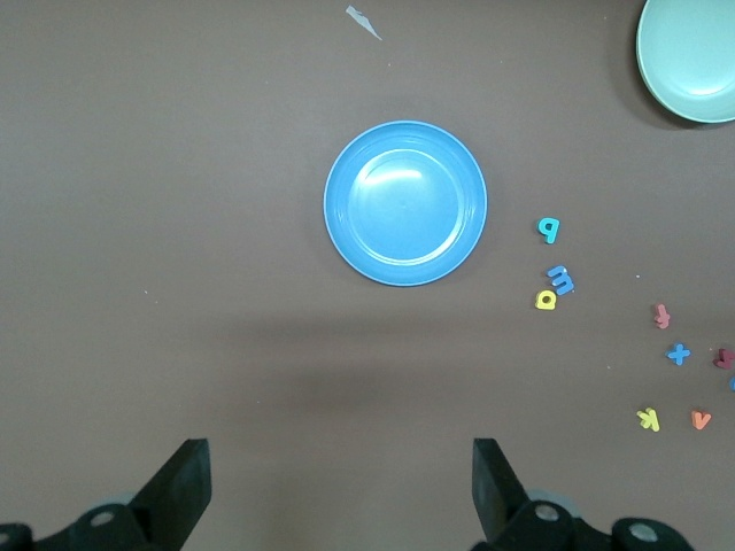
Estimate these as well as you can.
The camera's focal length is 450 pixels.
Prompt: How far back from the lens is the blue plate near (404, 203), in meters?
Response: 0.552m.

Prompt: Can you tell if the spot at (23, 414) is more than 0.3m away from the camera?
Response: Yes.

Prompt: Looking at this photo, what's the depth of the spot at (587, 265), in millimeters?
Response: It's about 578mm away.

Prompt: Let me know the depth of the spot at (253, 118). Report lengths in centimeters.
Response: 53.9cm from the camera.

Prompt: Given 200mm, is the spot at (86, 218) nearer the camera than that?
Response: No.

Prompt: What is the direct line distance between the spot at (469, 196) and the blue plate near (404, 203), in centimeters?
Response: Roughly 7.9cm.

